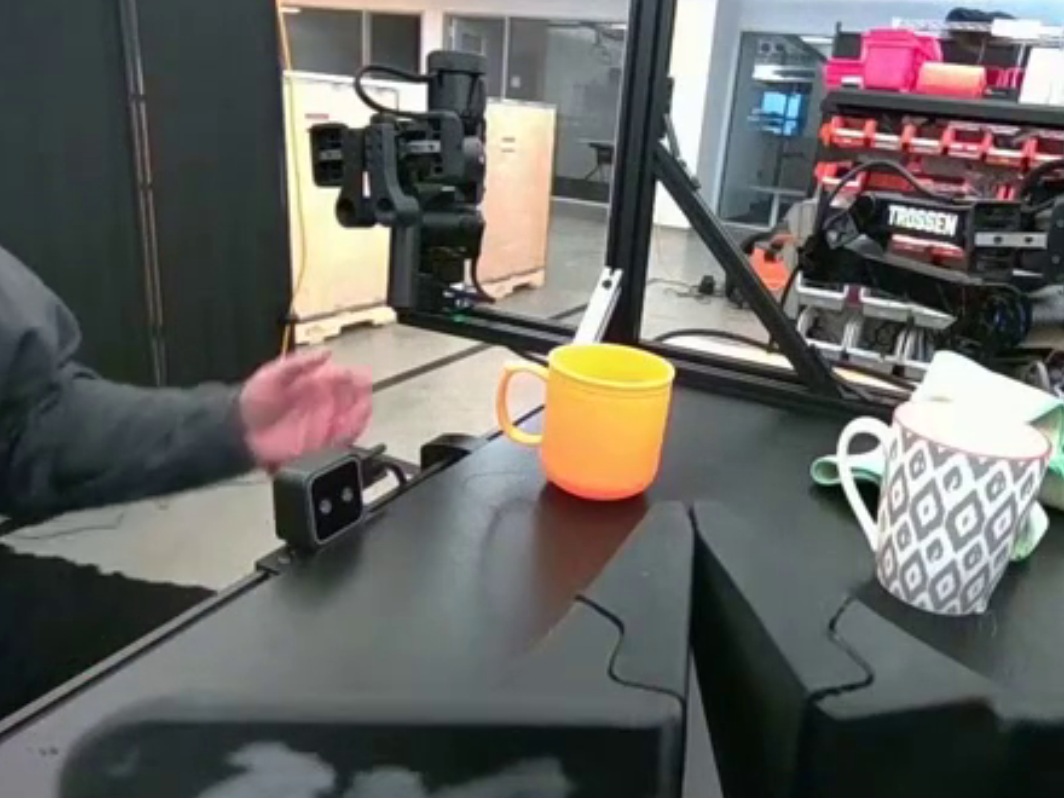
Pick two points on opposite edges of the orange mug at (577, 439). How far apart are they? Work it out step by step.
Actual size ≈ 10.5 cm
Opposite edges: (569, 491), (592, 345)
Size in pixels = √((592 − 569)² + (491 − 345)²) = 148 px
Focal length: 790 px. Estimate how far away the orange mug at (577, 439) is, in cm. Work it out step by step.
Depth = focal length × actual size ÷ size in pixels = 790 × 10.5 ÷ 148 = 56.0 cm
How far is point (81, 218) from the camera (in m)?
2.106
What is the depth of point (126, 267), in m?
2.255
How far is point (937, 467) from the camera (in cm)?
42.2
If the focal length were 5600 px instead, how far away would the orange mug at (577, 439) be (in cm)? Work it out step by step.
Depth = focal length × actual size ÷ size in pixels = 5600 × 10.5 ÷ 148 = 397.3 cm
